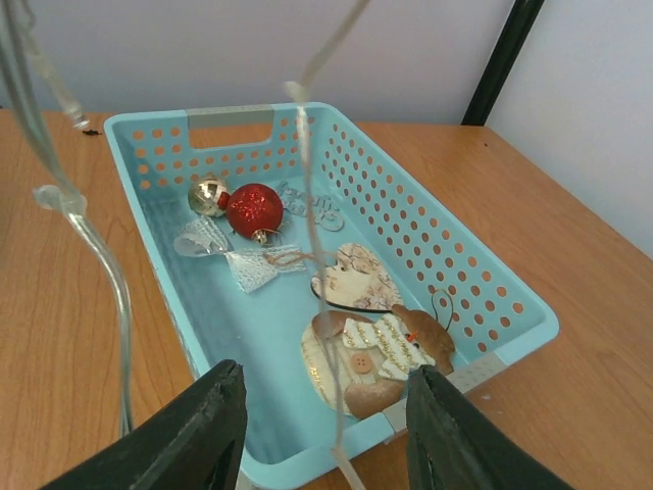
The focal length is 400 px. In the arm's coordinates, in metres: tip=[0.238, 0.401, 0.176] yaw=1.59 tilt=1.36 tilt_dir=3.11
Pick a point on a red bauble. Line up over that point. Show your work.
Red bauble: pixel (255, 208)
Where the gripper would land: below the image
Error right in the image ≈ -0.039 m
Error up in the image ≈ 0.221 m
Image right, in the arm's axes = (cos(yaw), sin(yaw)) = (cos(1.59), sin(1.59)) = (-0.019, 1.000)
Image up, in the arm's axes = (-sin(yaw), cos(yaw)) = (-1.000, -0.019)
Move = error right × image right + error up × image up = -0.039 × (-0.019, 1.000) + 0.221 × (-1.000, -0.019) = (-0.220, -0.043) m
Target = tip + move = (0.238, 0.401) + (-0.220, -0.043) = (0.018, 0.358) m
Distance to move = √((-0.220)² + (-0.043)²) = 0.224 m
Lined up before the move (within 0.02 m)? 0.224 ≥ 0.02, so no
